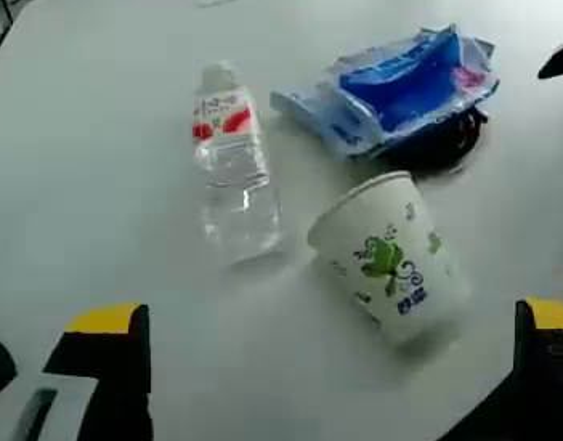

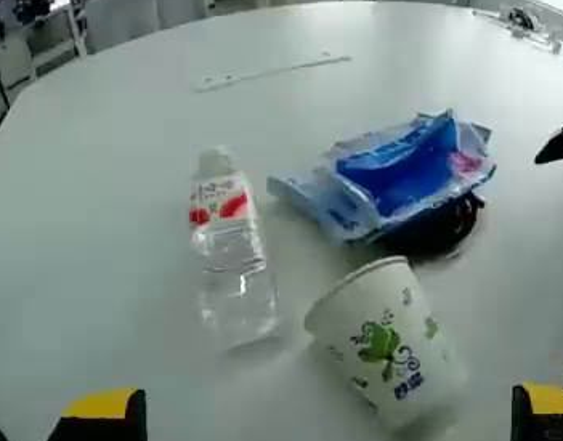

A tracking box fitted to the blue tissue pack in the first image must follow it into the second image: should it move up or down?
Down.
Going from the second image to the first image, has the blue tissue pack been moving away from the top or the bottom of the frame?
The bottom.
